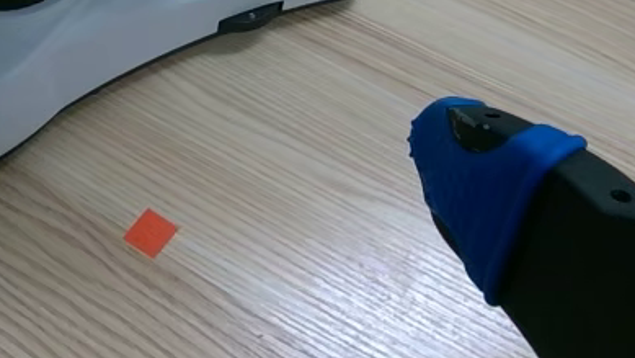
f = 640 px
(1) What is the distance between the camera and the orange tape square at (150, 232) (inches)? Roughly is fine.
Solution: Maybe 12 inches.
